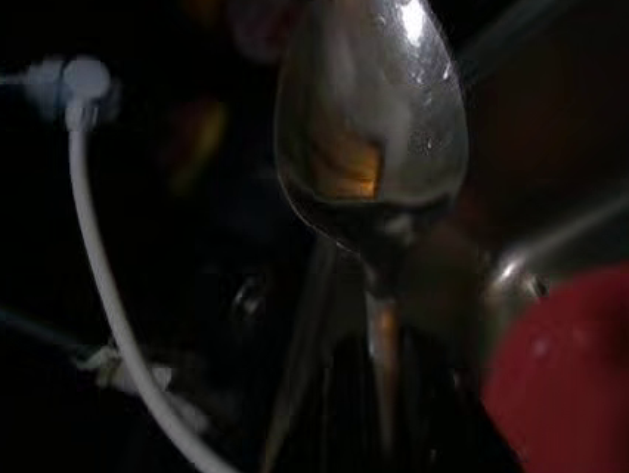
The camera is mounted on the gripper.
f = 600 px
So how far away from us is the bowl at (625, 390) in this picture?
Answer:
~42.4cm
depth of the spot at pixel (502, 380)
Answer:
~52.4cm
What is the depth value of the spot at pixel (322, 398)?
Answer:
~8.7cm
what depth is the spot at pixel (582, 198) at
Answer:
~53.8cm
checking depth order, the spot at pixel (523, 256) or the spot at pixel (544, 371) nearer the camera?
Answer:
the spot at pixel (544, 371)
